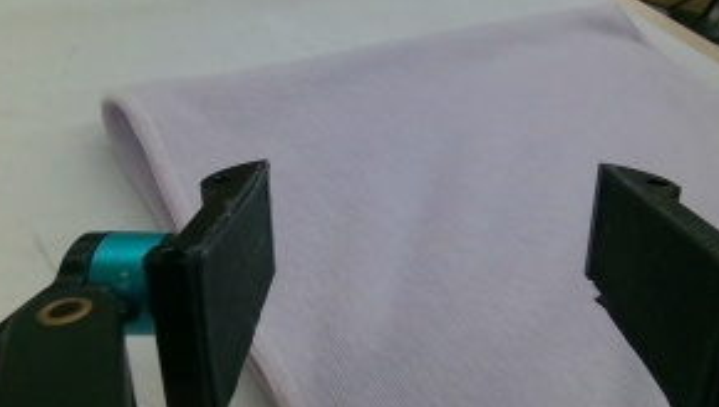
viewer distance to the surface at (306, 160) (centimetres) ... 22.6
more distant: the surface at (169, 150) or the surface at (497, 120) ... surface at (497, 120)
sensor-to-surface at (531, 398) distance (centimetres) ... 17.1
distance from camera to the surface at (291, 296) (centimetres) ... 17.9
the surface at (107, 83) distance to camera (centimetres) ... 23.3
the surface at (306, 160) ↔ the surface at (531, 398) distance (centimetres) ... 12.3
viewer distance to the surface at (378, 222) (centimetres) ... 21.0
